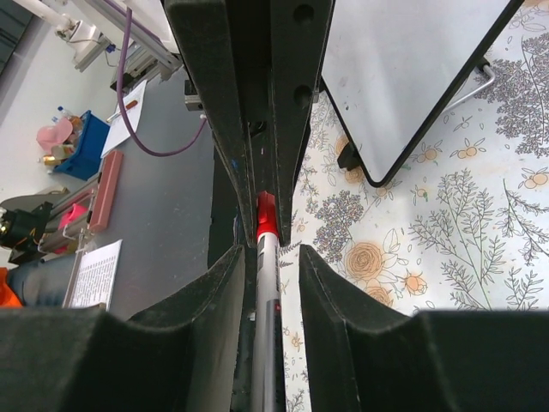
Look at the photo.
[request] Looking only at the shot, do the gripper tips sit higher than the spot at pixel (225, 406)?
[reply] Yes
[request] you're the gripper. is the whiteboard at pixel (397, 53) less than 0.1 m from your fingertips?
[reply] No
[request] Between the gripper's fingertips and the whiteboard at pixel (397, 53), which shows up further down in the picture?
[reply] The gripper's fingertips
